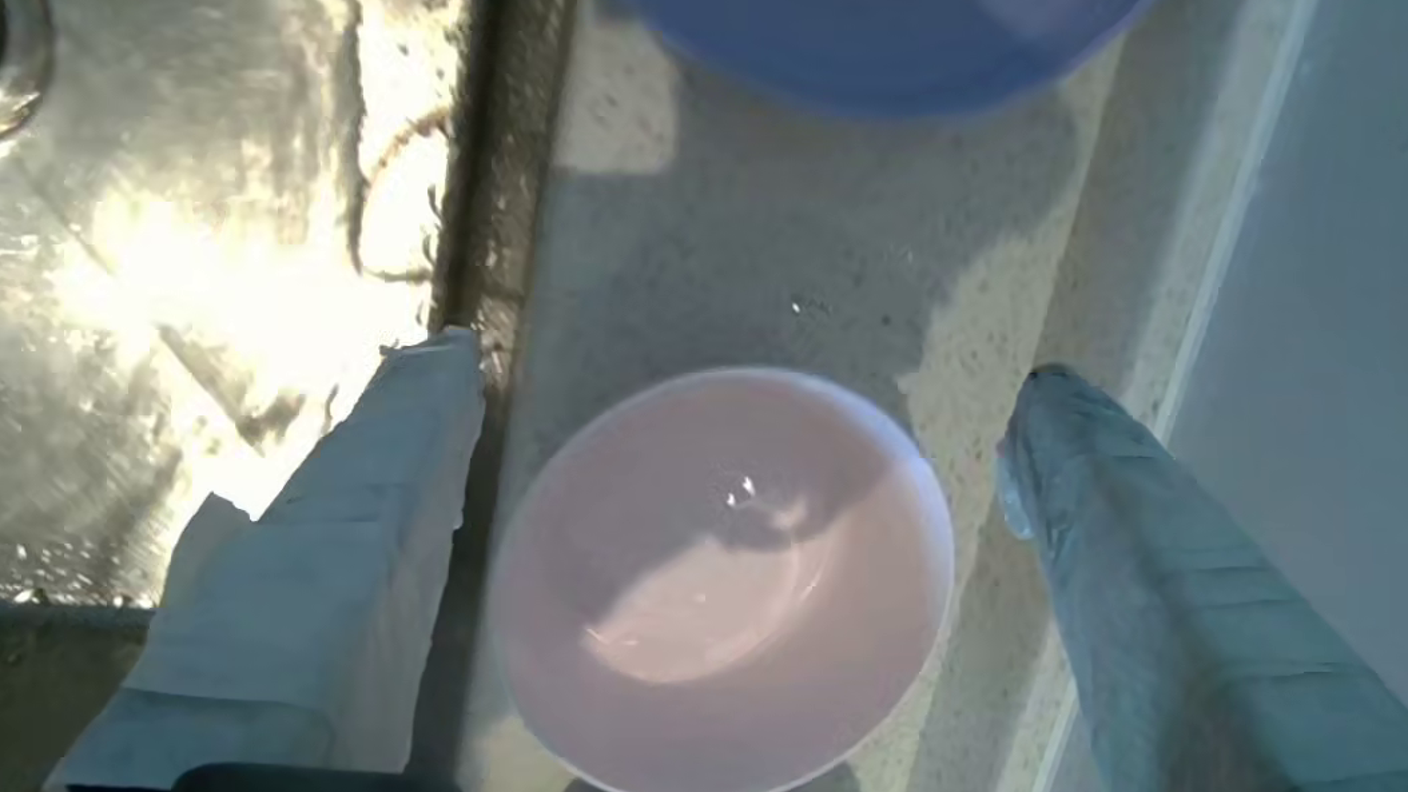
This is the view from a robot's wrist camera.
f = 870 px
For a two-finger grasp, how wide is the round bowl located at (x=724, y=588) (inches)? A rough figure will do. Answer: around 5 in
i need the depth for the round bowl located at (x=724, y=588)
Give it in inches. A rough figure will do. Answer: around 11 in
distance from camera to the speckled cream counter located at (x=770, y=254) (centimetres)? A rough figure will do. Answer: around 24 cm
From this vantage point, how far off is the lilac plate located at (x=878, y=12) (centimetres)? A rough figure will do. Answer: around 21 cm
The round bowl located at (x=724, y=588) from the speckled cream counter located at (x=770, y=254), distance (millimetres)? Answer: around 102 mm
